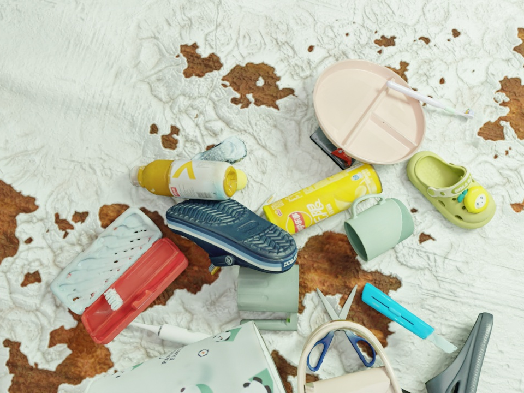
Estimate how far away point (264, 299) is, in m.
0.83
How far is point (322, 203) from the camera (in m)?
0.87
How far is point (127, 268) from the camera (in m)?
0.84
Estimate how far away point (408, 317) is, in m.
0.87
